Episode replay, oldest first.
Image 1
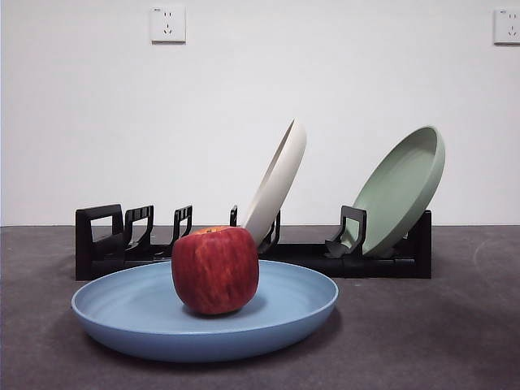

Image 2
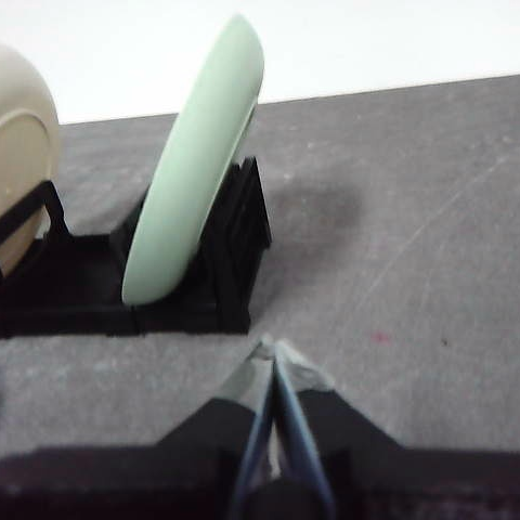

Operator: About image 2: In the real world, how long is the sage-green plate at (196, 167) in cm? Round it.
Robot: 17
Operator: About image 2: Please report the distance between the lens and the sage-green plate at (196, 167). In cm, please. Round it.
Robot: 24
